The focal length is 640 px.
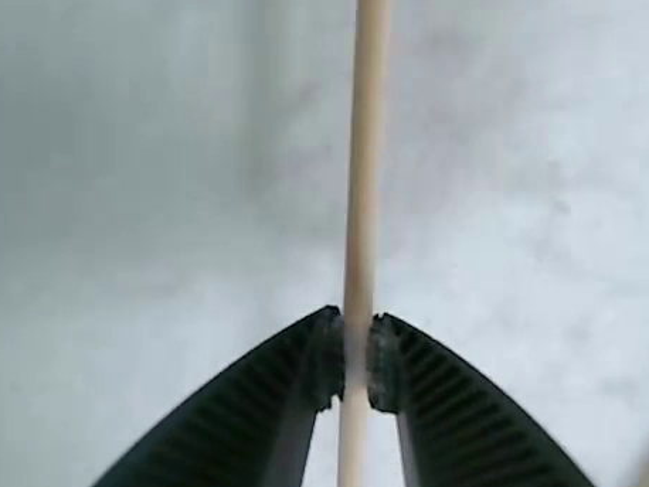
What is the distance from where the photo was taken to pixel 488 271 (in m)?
0.164

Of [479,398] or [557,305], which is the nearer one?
[479,398]

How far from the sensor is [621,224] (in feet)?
0.520

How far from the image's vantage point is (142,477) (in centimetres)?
9.1

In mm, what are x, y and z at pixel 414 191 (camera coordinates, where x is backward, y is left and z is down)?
(-157, -22, -13)

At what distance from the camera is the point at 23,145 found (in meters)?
0.159

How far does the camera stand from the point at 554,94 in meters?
0.148

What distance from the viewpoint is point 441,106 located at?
149 mm

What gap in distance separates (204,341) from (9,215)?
0.058m

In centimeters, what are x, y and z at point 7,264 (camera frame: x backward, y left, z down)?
(-17.0, 8.0, 0.5)

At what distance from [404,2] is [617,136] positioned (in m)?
0.061

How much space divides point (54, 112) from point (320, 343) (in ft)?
0.281

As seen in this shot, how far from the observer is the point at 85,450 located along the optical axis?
0.626ft

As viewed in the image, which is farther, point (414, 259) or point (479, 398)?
point (414, 259)

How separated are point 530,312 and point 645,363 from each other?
3.5 cm

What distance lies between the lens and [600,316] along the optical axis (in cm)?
16.7

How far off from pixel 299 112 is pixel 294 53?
0.014 metres

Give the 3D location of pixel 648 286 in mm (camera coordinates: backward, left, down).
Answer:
(-164, -86, 12)

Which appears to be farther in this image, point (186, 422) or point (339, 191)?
point (339, 191)

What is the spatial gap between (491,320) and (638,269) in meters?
0.041

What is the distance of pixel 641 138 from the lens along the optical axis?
0.151 m
